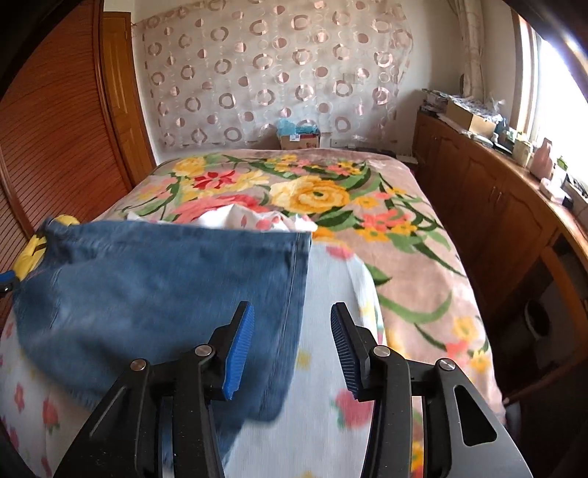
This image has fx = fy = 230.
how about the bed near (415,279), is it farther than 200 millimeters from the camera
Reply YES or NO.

YES.

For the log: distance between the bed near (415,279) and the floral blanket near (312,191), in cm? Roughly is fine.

53 centimeters.

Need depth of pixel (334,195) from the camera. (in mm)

879 millimeters.

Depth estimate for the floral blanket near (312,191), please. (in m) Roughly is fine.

0.90 meters.

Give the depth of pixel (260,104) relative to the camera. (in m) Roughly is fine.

1.61 meters.

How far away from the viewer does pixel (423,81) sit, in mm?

1269 millimeters.

